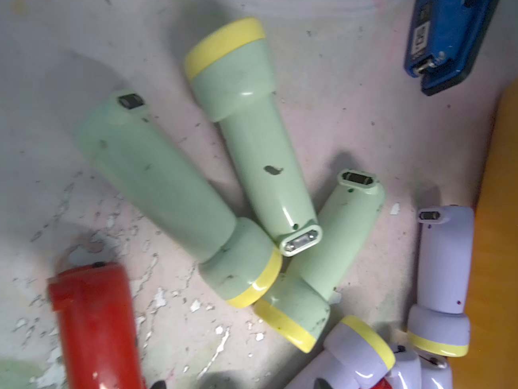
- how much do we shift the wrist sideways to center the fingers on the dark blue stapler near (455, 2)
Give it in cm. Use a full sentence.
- Measured left/right from the fingertips, the dark blue stapler near (455, 2) sits 15.8 centimetres to the right.
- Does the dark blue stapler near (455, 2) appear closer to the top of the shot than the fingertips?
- Yes.
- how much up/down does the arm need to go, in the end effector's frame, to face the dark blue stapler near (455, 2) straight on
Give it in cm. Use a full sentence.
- Looking through the wrist camera, the vertical separation between the gripper's forward line and the dark blue stapler near (455, 2) is 14.0 centimetres up.
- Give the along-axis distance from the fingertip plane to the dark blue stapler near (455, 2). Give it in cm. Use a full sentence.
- Depth-wise, along the approach, the dark blue stapler near (455, 2) lies in front of the fingers by 18.3 centimetres.
